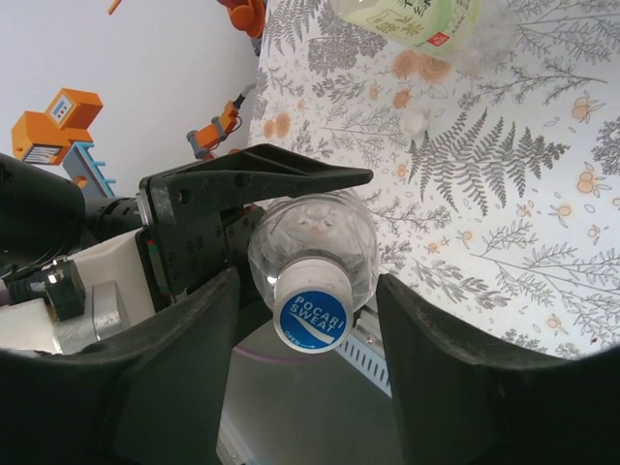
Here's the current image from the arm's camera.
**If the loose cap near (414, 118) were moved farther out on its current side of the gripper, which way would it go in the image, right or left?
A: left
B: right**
B: right

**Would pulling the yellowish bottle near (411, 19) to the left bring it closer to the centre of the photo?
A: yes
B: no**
A: yes

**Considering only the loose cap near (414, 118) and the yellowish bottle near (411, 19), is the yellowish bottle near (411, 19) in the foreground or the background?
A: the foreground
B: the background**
A: the foreground

